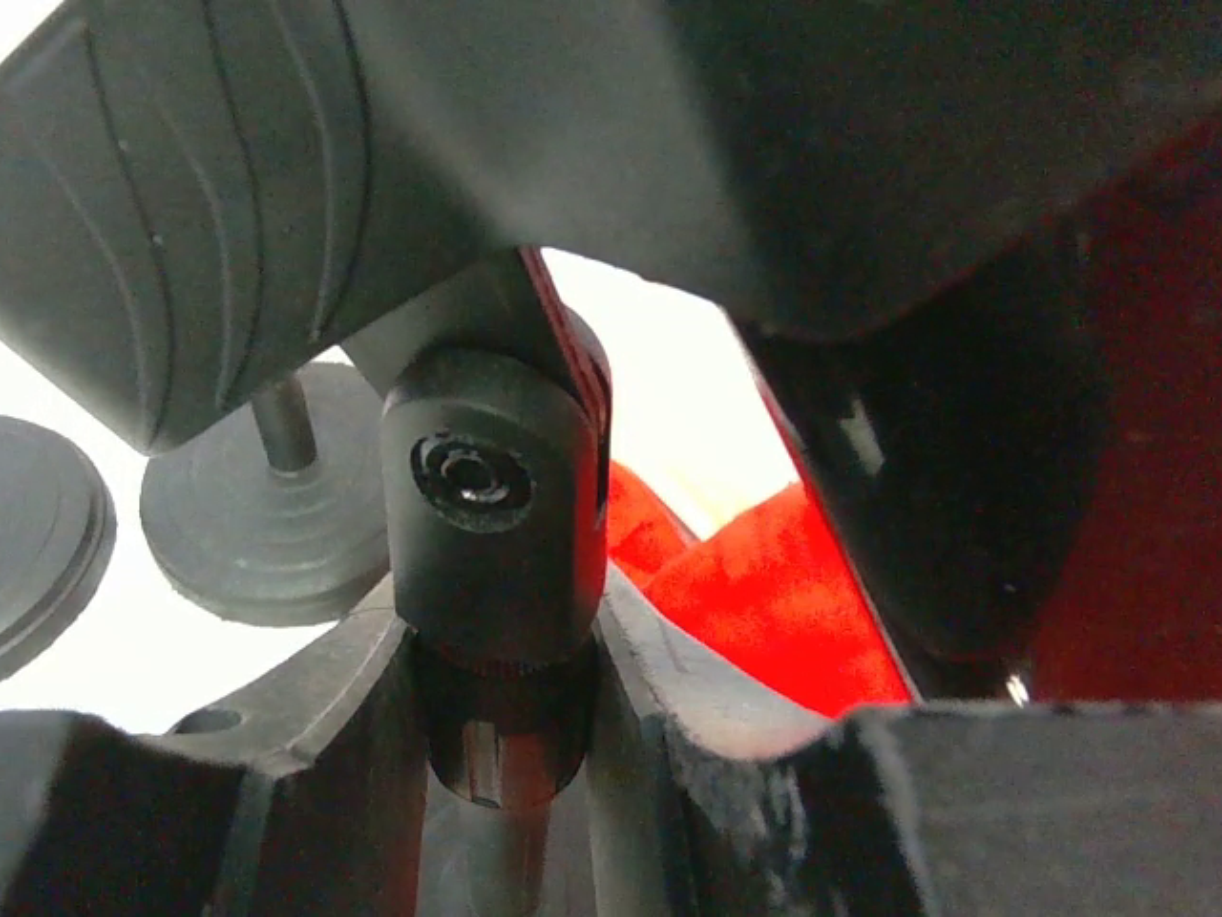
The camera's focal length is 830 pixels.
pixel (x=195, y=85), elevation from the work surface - 209 mm
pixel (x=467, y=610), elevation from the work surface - 155 mm
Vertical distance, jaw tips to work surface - 113 mm
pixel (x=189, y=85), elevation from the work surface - 209 mm
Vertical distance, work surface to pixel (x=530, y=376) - 181 mm
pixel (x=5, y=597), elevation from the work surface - 0 mm
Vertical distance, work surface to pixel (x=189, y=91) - 209 mm
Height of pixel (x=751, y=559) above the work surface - 49 mm
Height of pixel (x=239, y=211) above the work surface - 200 mm
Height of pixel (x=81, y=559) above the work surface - 0 mm
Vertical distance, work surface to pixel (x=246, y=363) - 185 mm
